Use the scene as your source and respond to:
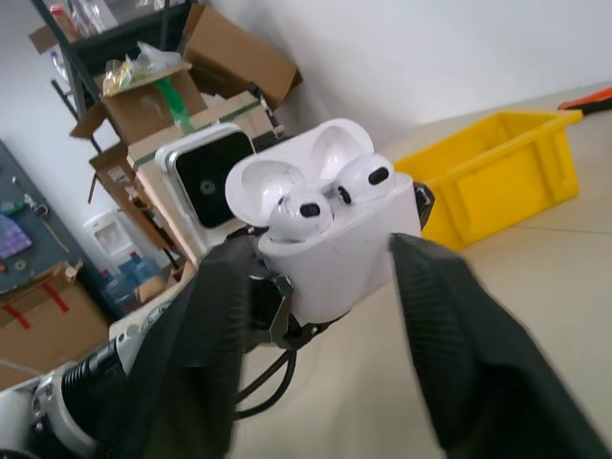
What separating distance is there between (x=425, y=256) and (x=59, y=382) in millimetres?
253

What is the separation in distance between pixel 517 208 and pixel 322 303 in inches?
12.72

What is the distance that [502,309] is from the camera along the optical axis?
0.072 metres

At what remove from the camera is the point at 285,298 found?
11.6cm

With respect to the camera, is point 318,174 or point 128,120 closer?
point 318,174

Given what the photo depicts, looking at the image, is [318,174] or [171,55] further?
[171,55]

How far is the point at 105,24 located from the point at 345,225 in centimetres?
146.5

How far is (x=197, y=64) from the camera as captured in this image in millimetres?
1014

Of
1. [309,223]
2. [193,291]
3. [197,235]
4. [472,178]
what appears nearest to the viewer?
[193,291]

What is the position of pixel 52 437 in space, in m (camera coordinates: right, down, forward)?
(-0.148, 0.123, 0.223)

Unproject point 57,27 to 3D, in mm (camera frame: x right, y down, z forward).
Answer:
(-705, -593, 1086)

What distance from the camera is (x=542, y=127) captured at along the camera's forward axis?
1.100 ft

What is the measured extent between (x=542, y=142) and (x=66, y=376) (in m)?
0.420

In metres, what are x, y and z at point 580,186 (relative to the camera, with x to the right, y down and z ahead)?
(0.276, -0.043, 0.368)

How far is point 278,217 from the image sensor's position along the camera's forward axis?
11.0 centimetres

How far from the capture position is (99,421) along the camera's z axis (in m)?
0.233

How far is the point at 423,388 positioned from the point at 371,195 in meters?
0.054

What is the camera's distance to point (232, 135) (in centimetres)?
19.9

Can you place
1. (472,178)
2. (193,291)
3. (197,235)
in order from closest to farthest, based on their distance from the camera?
(193,291), (197,235), (472,178)

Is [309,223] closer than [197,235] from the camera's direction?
Yes

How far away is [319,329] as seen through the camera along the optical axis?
0.159 metres

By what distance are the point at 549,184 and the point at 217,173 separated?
321 mm

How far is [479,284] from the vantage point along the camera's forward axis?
0.248 ft
